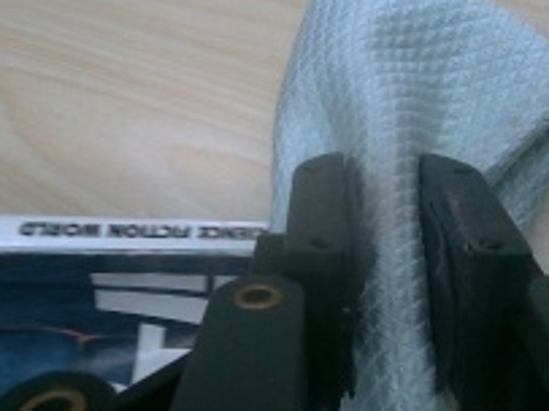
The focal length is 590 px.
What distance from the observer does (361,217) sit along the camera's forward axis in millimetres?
93

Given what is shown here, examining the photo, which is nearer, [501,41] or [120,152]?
[501,41]

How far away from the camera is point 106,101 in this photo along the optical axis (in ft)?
0.61

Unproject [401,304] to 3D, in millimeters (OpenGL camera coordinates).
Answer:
(19, -14, -85)

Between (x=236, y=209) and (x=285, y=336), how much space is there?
0.10 metres

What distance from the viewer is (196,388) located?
2.26 inches

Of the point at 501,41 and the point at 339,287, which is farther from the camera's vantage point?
the point at 501,41

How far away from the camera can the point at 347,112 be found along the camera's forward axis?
10.5 cm

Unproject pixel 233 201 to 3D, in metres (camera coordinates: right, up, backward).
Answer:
(-0.010, 0.001, -0.160)

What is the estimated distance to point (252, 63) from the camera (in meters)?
0.18

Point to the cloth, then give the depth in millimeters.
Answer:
(417, 93), 105 millimeters

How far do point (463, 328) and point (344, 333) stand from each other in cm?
1.5

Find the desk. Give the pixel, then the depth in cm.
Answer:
(25,1), 21.6 cm

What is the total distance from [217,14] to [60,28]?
5.8 cm

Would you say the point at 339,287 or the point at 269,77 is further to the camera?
the point at 269,77

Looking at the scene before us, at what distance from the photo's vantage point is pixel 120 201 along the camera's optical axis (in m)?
0.17

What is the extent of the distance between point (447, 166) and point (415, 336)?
1.07 inches

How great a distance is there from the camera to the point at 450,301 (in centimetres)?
7.7

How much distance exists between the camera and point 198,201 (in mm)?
163
